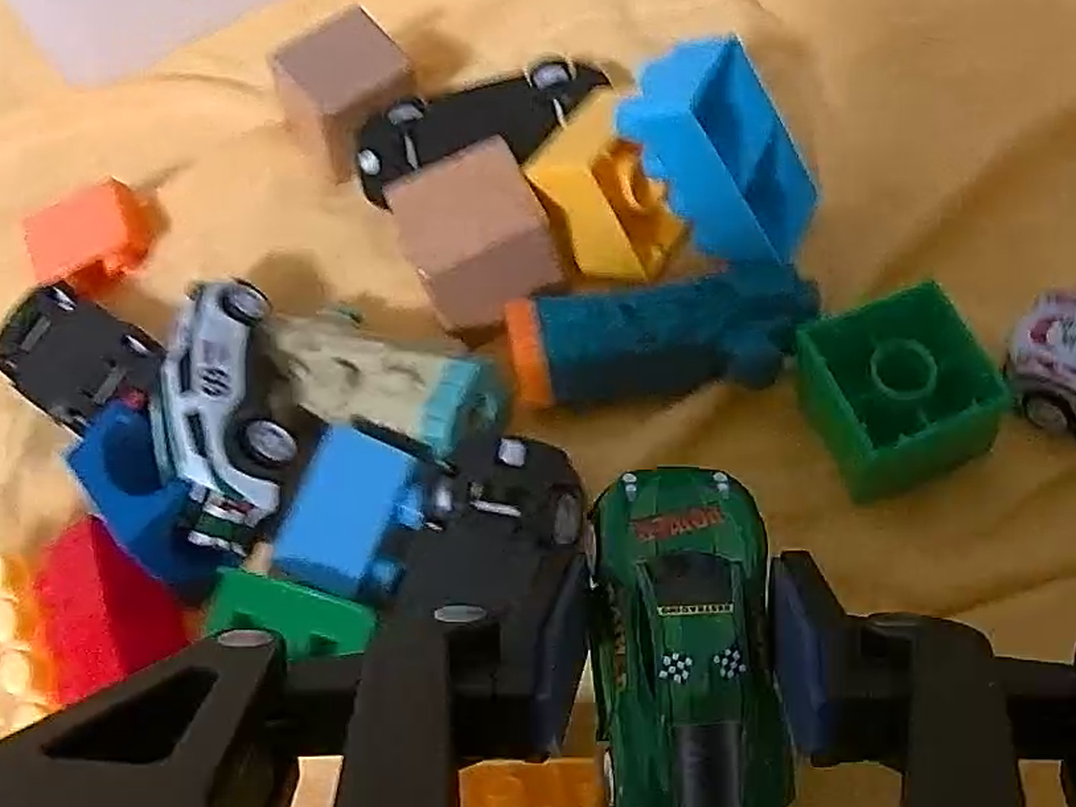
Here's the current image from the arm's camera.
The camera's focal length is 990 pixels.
When the wrist drifts right in the image from above the green brick seen at (902, 393), is it going toward or away from the green toy car?

Away from

If this picture were rotated 90 degrees counterclockwise, which of the green toy car or the green brick seen at (902, 393) would be further left?

The green brick

If this image had been mistakenly mirrored left-to-right, on which side of the green toy car would the green brick seen at (902, 393) appear, left or right?

Left

Suppose a lens blur is added that grows stronger with distance from the camera. Which of the green toy car or the tan cube seen at (468, 214) would be more blurred?

The tan cube

Applying a synthetic depth-of-field filter focused right near the lens, which would lose less detail, the tan cube seen at (468, 214) or the green toy car?

The green toy car

